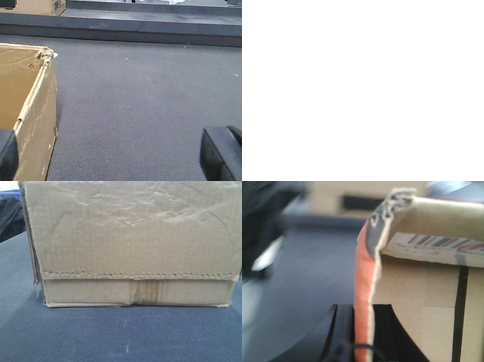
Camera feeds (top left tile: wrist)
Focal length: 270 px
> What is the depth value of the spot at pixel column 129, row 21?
85.7 cm
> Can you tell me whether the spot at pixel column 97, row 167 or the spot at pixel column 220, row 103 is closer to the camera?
the spot at pixel column 97, row 167
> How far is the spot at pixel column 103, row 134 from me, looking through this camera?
53.9 cm
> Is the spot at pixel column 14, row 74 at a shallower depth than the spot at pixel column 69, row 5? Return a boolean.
true
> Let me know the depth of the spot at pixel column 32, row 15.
82.4 cm
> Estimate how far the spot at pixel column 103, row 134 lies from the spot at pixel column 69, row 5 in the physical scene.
71.9 cm
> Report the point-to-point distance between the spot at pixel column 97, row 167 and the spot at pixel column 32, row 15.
55.9 cm
